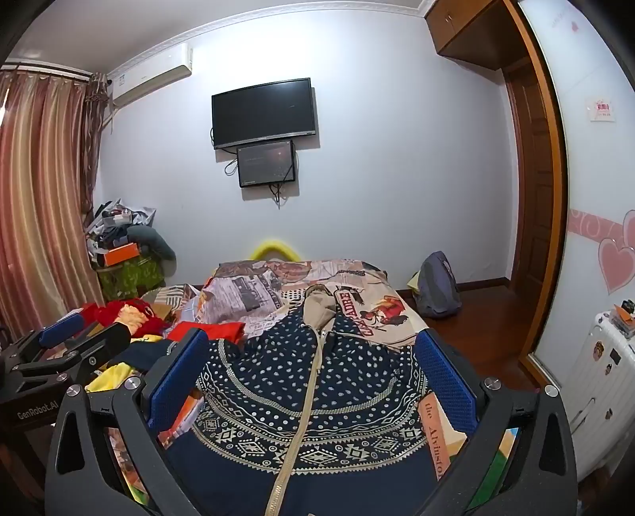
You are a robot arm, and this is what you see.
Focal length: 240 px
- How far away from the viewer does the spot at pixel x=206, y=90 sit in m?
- Around 1.42 m.
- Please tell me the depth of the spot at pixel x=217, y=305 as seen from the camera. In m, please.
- Around 0.83 m.
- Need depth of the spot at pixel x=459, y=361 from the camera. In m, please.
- Around 0.08 m.
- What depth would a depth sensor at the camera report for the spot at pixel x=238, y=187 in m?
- Around 1.67 m.
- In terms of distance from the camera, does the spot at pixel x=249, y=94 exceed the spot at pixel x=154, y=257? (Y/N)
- N.
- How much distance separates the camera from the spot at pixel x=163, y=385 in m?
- Around 0.07 m.
